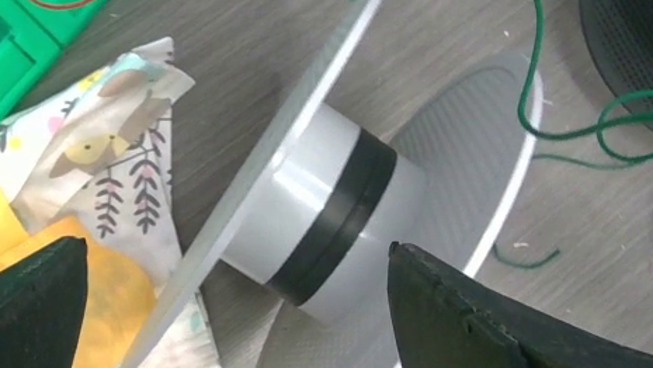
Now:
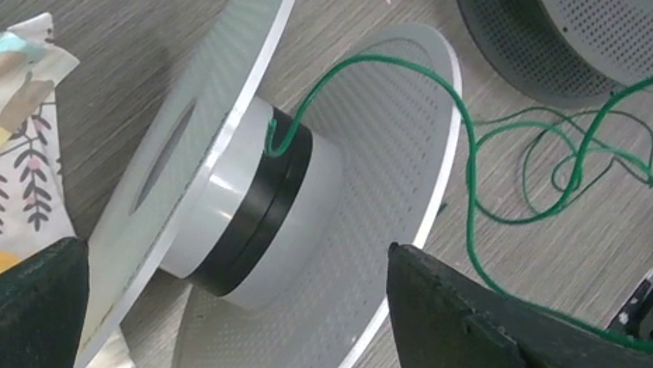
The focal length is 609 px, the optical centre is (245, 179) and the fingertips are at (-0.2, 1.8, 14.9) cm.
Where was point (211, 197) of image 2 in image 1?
[284, 208]
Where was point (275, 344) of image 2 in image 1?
[340, 355]
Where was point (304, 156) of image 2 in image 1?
[383, 176]
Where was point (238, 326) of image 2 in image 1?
[313, 338]
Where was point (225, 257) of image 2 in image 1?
[300, 267]
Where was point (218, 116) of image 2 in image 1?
[284, 128]
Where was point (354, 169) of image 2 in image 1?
[435, 192]
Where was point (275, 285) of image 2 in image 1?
[349, 300]
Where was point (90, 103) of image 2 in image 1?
[203, 121]
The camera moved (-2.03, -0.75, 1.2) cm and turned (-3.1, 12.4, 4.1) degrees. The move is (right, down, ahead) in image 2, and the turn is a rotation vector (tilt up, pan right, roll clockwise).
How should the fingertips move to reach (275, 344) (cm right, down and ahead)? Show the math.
In image 1: (340, 355)
Lens distortion: small
Corrected for the turn = (340, 355) rotated by (3.1, -12.4, -4.1) degrees = (218, 315)
Parallax in x = 218 - 275 = -57 px
Pixels from centre = 218 - 245 = -27 px
Depth = (focal length * move right - pixels from centre * move ahead) / parallax = (609 * (-2.03) - (-27) * 1.2) / (-57) = (-1236.27 - (-32.4)) / (-57) = -1203.87 / (-57) = 21.1 cm
Right of the camera = (x - centre x) * depth / focal length = (275 - 245) * 21.1 / 609 = 1.0 cm
Down from the camera = (y - centre y) * depth / focal length = (344 - 179) * 21.1 / 609 = 5.7 cm
From the fingertips = (right, down, depth) - fingertips = (1.0, 5.7, 21.1) - (-0.2, 1.8, 14.9) = (1.2, 3.9, 6.2) cm
Between the fingers? no
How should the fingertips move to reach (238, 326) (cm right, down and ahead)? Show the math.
In image 1: (313, 338)
Lens distortion: small
Corrected for the turn = (313, 338) rotated by (3.1, -12.4, -4.1) degrees = (191, 302)
Parallax in x = 191 - 238 = -47 px
Pixels from centre = 191 - 245 = -54 px
Depth = (focal length * move right - pixels from centre * move ahead) / parallax = (609 * (-2.03) - (-54) * 1.2) / (-47) = (-1236.27 - (-64.8)) / (-47) = -1171.47 / (-47) = 24.9 cm
Right of the camera = (x - centre x) * depth / focal length = (238 - 245) * 24.9 / 609 = -0.3 cm
Down from the camera = (y - centre y) * depth / focal length = (326 - 179) * 24.9 / 609 = 6.0 cm
From the fingertips = (right, down, depth) - fingertips = (-0.3, 6.0, 24.9) - (-0.2, 1.8, 14.9) = (-0.1, 4.2, 10.0) cm
Between the fingers? no
